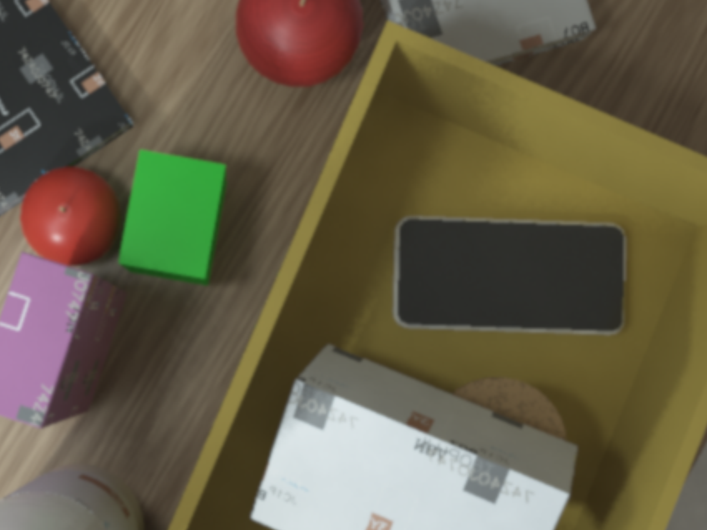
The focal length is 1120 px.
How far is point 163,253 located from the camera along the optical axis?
0.678 meters

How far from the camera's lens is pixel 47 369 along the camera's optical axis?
1.847ft

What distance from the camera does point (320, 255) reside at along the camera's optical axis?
0.760 metres

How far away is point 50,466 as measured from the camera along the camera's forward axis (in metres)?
0.733

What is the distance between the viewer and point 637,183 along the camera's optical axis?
0.742 metres

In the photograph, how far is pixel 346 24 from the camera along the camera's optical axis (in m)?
0.709

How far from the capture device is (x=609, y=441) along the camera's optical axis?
76.9 centimetres

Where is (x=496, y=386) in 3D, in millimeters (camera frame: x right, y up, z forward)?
(90, -77, 714)

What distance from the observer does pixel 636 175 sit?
0.726 meters

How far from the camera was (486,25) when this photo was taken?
76.1 cm

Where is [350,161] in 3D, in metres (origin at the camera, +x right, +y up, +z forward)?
(-0.003, 0.070, 0.767)
